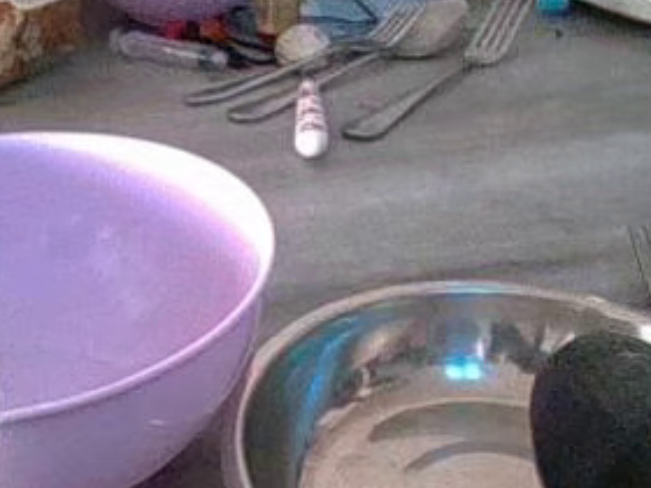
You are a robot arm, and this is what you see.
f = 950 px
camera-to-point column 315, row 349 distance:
24.9 centimeters.
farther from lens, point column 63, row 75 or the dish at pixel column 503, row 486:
Point column 63, row 75.
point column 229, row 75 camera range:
51.2 centimeters.
